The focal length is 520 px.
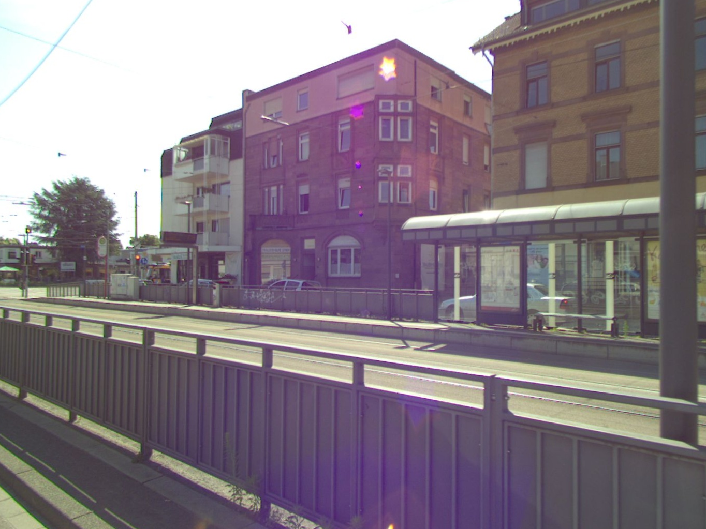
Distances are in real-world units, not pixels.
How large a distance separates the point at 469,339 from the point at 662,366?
13.1ft

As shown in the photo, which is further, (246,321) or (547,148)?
(547,148)

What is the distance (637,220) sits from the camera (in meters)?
10.2

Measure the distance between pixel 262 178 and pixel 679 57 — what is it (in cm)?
3609

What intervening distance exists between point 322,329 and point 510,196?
13.1m

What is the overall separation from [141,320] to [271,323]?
610 cm

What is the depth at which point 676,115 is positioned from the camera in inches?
67.2

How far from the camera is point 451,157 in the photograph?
3305 cm

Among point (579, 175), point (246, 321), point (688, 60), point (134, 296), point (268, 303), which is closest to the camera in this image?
point (688, 60)

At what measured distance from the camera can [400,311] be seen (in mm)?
16185

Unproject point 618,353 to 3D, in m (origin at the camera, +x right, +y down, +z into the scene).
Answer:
(5.12, 1.67, 9.92)

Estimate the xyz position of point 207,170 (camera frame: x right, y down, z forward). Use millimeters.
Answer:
(-10687, -6692, 37982)

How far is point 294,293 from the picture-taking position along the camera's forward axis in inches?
767

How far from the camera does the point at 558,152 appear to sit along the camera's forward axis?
74.3 ft

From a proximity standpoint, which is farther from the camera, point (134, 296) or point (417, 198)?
point (417, 198)

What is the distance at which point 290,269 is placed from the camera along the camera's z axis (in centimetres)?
3462

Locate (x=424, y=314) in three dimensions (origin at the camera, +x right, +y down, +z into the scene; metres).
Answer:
(2.16, 1.46, 15.60)

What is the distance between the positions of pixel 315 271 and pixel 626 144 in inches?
794

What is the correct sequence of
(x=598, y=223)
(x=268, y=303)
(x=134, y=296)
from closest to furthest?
(x=598, y=223), (x=268, y=303), (x=134, y=296)

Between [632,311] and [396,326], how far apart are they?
11200 mm

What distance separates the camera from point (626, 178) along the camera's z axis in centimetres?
2072

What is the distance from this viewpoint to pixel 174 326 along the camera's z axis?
1704cm

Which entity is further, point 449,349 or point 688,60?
point 449,349
